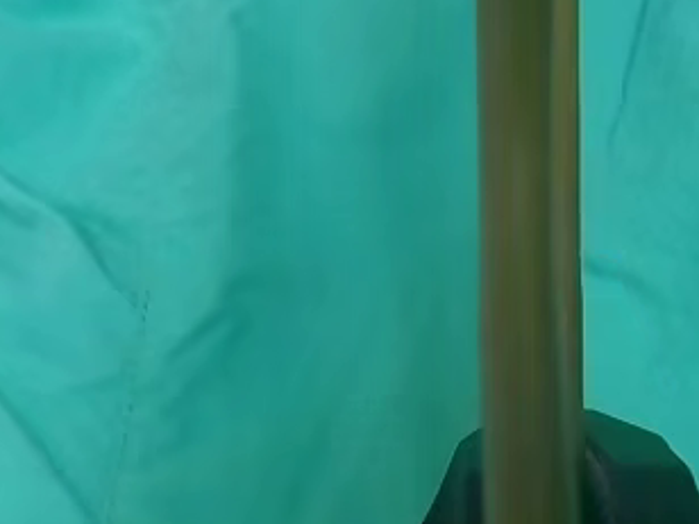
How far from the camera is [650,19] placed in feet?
0.50

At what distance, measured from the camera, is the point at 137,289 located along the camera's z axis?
159mm

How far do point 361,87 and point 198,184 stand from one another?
0.03 metres

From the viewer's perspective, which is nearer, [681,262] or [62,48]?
[681,262]

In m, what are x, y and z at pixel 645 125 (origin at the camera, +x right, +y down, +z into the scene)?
(0.050, -0.023, 0.148)

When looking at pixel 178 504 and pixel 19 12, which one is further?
pixel 19 12

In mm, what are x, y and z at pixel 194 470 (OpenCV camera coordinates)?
(-25, 34, 145)

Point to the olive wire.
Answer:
(536, 382)

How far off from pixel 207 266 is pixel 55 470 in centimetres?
4.2

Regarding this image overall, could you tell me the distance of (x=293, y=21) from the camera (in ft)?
0.54

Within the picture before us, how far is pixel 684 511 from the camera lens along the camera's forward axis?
6.8 cm

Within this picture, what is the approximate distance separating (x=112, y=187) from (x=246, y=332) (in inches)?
1.62

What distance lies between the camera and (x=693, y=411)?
136mm

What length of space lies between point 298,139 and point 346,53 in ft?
0.06

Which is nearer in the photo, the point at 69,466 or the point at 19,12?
the point at 69,466

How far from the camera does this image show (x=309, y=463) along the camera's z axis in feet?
0.47

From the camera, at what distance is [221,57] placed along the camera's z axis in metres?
0.17

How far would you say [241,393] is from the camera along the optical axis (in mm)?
148
